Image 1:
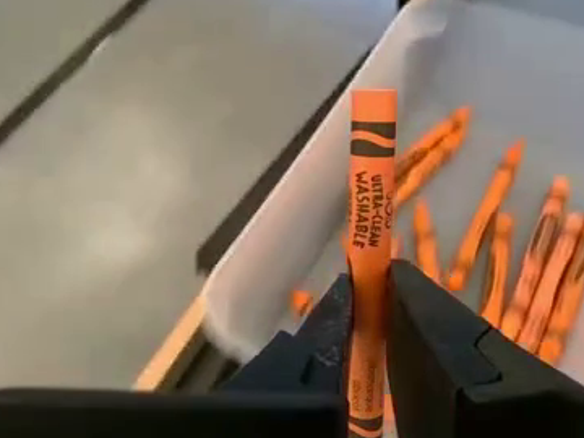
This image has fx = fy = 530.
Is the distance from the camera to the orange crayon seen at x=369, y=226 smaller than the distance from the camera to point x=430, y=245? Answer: Yes
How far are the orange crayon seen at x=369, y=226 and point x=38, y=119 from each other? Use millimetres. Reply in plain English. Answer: Estimated: 1591 mm.
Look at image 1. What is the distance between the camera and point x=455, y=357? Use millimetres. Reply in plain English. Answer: Point x=455, y=357 sits about 66 mm away.
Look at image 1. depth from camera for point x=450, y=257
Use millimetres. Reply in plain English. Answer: The depth is 241 mm.
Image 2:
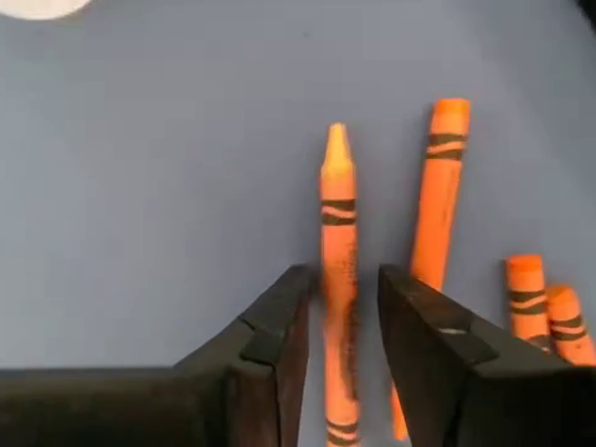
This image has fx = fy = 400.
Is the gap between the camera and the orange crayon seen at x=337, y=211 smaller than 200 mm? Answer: Yes
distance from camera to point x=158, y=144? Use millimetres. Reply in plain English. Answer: I'd estimate 101 mm.
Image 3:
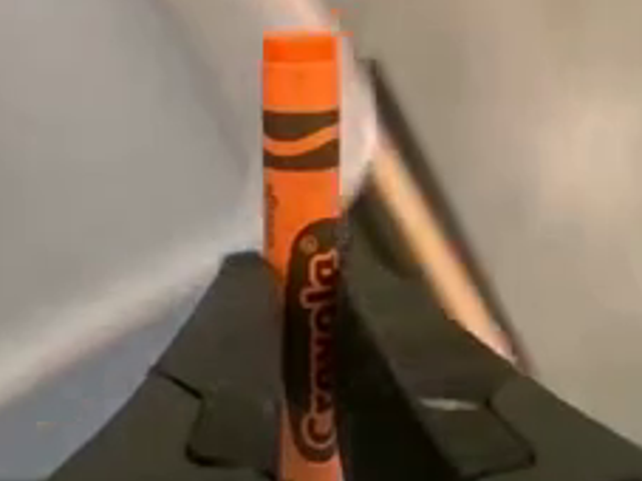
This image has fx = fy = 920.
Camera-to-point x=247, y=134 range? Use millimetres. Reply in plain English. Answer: Roughly 244 mm.
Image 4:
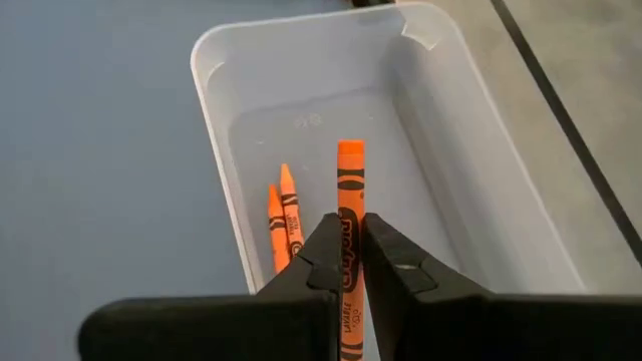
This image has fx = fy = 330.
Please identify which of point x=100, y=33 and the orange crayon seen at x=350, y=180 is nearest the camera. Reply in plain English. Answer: The orange crayon seen at x=350, y=180 is nearer the lens.
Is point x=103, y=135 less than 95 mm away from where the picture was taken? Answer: No
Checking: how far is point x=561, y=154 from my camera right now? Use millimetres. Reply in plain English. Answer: It's roughly 1174 mm from the lens.
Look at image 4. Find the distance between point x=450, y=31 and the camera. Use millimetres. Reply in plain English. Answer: Maybe 160 mm.
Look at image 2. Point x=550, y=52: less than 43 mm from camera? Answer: No
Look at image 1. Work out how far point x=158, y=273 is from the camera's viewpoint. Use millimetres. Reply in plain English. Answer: Roughly 1195 mm from the viewpoint.
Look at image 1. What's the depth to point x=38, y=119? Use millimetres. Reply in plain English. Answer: Close to 1483 mm.
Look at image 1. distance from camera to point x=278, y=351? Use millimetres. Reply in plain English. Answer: 68 mm.
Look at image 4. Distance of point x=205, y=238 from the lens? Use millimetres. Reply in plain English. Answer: Maybe 171 mm.
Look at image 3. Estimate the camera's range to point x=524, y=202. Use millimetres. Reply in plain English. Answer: Around 1244 mm.
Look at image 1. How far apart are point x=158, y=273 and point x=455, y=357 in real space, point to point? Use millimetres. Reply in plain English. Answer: About 1179 mm, straight-line.
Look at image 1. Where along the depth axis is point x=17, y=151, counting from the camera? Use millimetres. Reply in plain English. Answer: I'd estimate 1429 mm.
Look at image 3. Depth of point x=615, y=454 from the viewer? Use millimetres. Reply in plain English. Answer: It's roughly 66 mm from the lens.
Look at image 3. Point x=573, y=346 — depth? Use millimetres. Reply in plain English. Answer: Roughly 1240 mm.
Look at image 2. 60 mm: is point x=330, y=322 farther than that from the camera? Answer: Yes
